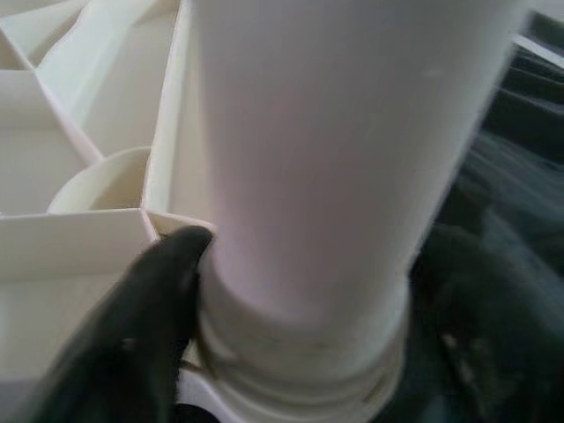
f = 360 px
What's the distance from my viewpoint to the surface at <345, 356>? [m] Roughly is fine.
0.06 m
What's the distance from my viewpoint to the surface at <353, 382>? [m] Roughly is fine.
0.07 m
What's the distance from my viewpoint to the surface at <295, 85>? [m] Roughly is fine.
0.05 m
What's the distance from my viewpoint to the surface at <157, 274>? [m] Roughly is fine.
0.07 m
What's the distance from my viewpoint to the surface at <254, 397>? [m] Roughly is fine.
0.07 m
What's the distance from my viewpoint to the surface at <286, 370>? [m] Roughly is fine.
0.06 m
